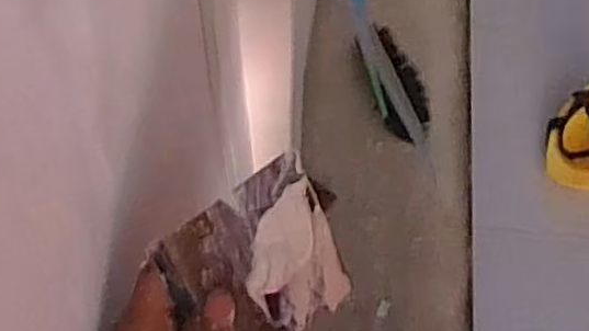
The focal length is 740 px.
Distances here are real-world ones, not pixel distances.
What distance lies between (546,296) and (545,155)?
0.33 meters

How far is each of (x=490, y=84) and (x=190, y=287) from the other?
1.50m

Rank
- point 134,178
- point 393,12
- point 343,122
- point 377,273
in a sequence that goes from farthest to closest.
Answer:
point 393,12 > point 343,122 > point 377,273 > point 134,178

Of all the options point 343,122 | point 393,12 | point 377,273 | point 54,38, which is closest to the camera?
point 54,38

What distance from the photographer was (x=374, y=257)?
5.207 ft

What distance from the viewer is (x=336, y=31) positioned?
5.627 ft

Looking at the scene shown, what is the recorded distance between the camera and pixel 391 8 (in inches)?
84.60

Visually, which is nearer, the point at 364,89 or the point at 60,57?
the point at 60,57

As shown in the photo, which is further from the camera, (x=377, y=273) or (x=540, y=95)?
(x=540, y=95)

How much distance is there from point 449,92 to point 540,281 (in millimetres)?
516

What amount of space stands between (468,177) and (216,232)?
1.49 meters

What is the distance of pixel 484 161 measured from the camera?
5.794 feet

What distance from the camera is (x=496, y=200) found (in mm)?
1761

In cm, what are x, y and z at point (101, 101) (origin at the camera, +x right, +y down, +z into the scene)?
(-8.8, -2.9, 33.3)

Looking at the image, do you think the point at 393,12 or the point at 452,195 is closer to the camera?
the point at 452,195

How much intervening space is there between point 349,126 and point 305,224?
54.32 inches

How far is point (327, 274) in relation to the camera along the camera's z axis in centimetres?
40.4

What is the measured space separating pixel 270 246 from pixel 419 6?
188.4 cm

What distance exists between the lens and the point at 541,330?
1.73 metres

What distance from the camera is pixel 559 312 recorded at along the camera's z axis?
5.675 ft

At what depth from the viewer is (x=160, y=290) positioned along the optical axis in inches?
13.61

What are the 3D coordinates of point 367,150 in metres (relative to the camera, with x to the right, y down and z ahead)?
(0.174, -0.035, 1.752)

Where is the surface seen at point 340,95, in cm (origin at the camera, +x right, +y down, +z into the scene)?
(10.8, -16.4, 174.1)
